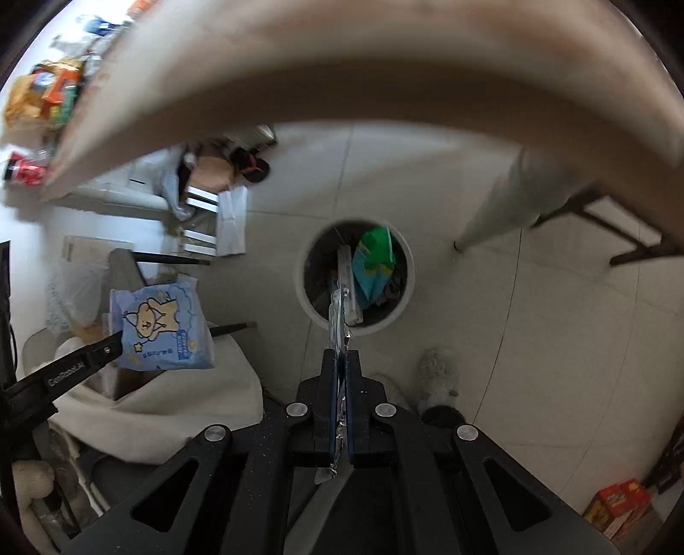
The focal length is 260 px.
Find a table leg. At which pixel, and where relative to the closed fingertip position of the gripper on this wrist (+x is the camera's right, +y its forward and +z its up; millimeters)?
(495, 213), offset (215, 181, 143)

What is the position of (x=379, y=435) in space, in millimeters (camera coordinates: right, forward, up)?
(13, 76, -47)

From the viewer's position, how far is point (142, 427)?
0.385m

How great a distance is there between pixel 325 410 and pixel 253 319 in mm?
882

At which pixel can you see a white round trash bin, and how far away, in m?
(405, 281), 0.519 m

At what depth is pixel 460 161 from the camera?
2.276 ft

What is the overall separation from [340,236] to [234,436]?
1.817 ft

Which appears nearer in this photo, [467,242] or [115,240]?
[467,242]

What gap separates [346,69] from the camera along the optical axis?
69mm

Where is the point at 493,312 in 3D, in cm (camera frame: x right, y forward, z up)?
(44.5, 67.4, -6.3)

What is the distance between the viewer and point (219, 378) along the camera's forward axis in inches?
26.04

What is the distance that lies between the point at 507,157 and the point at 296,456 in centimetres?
93.0

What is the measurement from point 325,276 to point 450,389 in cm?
45.9

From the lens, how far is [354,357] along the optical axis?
119mm

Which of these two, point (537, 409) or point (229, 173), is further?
point (229, 173)

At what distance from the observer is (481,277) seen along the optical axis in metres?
0.686

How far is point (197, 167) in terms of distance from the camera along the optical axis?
0.792 meters

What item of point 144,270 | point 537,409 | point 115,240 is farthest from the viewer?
point 144,270

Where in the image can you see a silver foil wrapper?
(337,316)

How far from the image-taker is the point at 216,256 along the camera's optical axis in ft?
3.167
